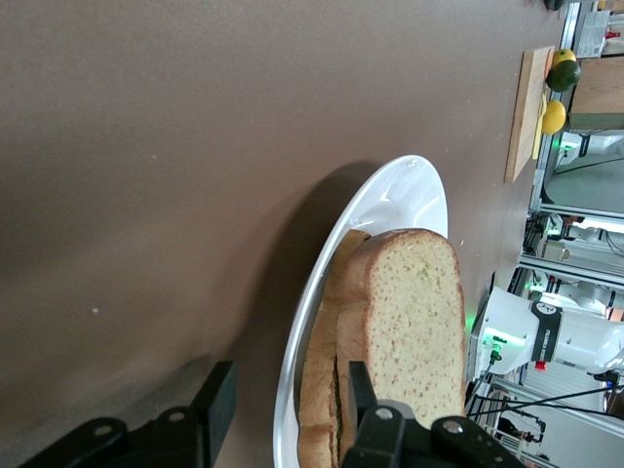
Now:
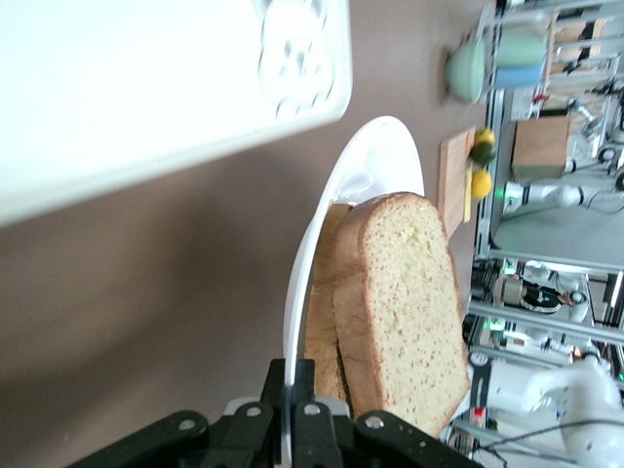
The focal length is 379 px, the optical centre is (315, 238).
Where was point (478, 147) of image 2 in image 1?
[558, 69]
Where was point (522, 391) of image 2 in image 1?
[597, 344]
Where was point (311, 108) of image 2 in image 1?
out of view
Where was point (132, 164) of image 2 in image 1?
out of view
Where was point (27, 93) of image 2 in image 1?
out of view
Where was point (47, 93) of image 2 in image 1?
out of view
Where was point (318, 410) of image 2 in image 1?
on the gripper
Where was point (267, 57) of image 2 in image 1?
out of view
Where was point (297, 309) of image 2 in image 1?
moved
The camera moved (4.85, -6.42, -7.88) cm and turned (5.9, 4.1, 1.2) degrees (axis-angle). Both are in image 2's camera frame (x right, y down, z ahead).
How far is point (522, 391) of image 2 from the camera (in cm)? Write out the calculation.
Same point in image 1: (597, 344)
Lens distortion: small
With the camera's turn undone = (597, 344) rotated by (-5.9, -4.1, -1.2) degrees = (568, 375)
Shift in x = 568 − 522 = 46 px
Pixels from centre = 568 − 315 = 253 px
Depth = (focal length × move right − pixels from centre × move ahead) / shift = (379 × 4.85 − 253 × (-7.88)) / 46 = (1838.15 − (-1993.64)) / 46 = 3831.79 / 46 = 83.3 cm
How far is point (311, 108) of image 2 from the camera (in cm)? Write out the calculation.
Same point in image 1: out of view, so can't triangulate
Estimated depth ≈ 33.5 cm
